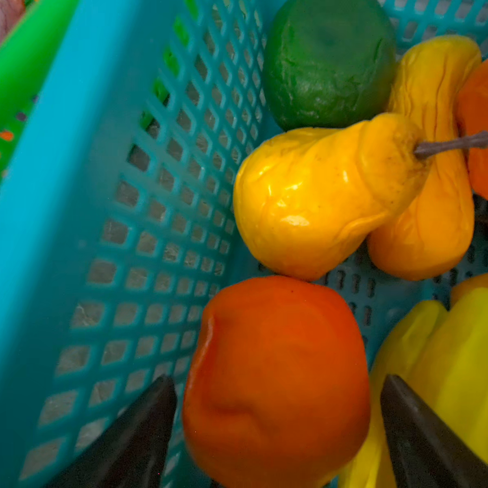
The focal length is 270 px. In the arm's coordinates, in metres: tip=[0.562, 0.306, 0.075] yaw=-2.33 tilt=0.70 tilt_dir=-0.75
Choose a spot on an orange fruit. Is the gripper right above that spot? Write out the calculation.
Orange fruit: at (276, 381)
Going straight down, the gripper lands at: (274, 391)
Error right in the picture ≈ 0.002 m
Error up in the picture ≈ 0.007 m
Picture right, in the arm's axes = (cos(yaw), sin(yaw)) = (cos(-2.33), sin(-2.33)) = (-0.688, -0.725)
Picture up, in the arm's axes = (-sin(yaw), cos(yaw)) = (0.725, -0.688)
Move = error right × picture right + error up × picture up = 0.002 × (-0.688, -0.725) + 0.007 × (0.725, -0.688) = (0.004, -0.006) m
Target = tip + move = (0.562, 0.306) + (0.004, -0.006) = (0.566, 0.300) m
Length of the move = √(0.004² + (-0.006)²) = 0.007 m
Lined up (within 0.02 m)? 0.007 < 0.02, so yes
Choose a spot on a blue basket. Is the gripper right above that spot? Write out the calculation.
Blue basket: at (10, 295)
Going straight down, the gripper lands at: (274, 391)
Error right in the picture ≈ -0.052 m
Error up in the picture ≈ 0.029 m
Picture right, in the arm's axes = (cos(yaw), sin(yaw)) = (cos(-2.33), sin(-2.33)) = (-0.688, -0.725)
Picture up, in the arm's axes = (-sin(yaw), cos(yaw)) = (0.725, -0.688)
Move = error right × picture right + error up × picture up = -0.052 × (-0.688, -0.725) + 0.029 × (0.725, -0.688) = (0.057, 0.018) m
Target = tip + move = (0.562, 0.306) + (0.057, 0.018) = (0.619, 0.324) m
Length of the move = √(0.057² + 0.018²) = 0.060 m
Lined up (within 0.02 m)? 0.060 ≥ 0.02, so no
